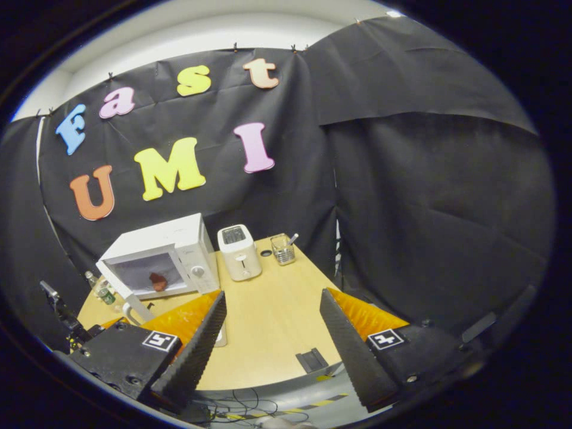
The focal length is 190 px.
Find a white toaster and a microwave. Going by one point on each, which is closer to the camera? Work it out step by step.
White toaster: at (235, 240), depth ≈ 69.9 cm
Microwave: at (166, 249), depth ≈ 55.4 cm
Compare the depths: 55.4 < 69.9
Closer: microwave
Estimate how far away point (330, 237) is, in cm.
115.8
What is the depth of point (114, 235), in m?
0.773
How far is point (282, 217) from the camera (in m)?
1.065
